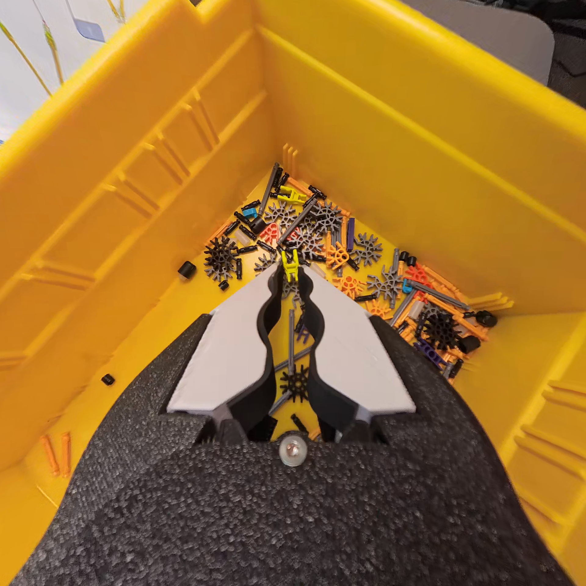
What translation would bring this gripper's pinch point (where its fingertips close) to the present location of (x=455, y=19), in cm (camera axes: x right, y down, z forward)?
(12.9, -20.3, 4.3)

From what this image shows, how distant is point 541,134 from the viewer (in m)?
0.077

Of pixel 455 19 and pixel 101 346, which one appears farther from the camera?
pixel 455 19

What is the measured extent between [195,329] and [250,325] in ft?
0.064

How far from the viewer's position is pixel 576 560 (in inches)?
2.89

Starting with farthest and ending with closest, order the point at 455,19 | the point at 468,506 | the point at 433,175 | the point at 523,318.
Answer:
1. the point at 455,19
2. the point at 523,318
3. the point at 433,175
4. the point at 468,506

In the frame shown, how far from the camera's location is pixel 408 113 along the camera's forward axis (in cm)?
9.7

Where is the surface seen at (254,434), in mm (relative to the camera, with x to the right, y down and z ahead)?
(-23, 86, 150)

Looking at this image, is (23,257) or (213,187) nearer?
(23,257)

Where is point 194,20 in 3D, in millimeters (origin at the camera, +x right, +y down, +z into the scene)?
(-35, -98, 89)

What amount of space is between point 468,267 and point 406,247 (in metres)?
0.037

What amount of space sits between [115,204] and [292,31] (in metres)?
0.103

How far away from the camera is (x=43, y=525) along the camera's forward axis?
0.140 m

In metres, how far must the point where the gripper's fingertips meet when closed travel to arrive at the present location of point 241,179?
0.069

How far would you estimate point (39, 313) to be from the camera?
0.108 metres

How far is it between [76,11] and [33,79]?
0.068m

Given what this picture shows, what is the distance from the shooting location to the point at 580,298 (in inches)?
4.37

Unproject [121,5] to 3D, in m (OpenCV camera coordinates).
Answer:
(-0.082, -0.137, 0.117)

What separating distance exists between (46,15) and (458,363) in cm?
30.0

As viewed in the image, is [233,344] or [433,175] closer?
[233,344]

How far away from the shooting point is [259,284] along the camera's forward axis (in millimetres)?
115

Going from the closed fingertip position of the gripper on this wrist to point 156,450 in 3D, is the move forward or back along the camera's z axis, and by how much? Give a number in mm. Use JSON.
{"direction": "back", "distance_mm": 97}

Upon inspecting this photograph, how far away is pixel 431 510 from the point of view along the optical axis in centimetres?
4.4

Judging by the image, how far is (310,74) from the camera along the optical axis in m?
0.110

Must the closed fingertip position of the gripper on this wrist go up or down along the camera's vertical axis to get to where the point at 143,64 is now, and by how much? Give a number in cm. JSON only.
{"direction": "up", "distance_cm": 6.4}

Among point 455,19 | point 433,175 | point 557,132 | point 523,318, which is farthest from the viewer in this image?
point 455,19

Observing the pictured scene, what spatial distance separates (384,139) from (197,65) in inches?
3.31
